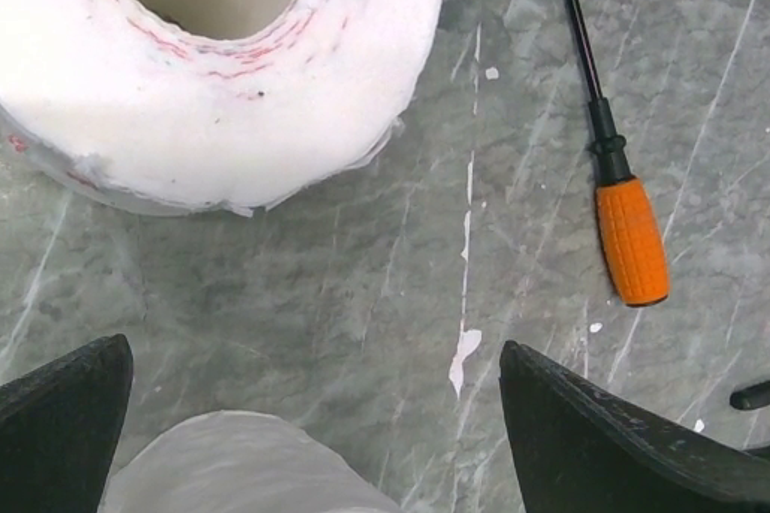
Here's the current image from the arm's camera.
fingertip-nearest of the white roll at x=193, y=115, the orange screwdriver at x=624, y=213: white roll
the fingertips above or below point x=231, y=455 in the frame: above
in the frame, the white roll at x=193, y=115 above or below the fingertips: above
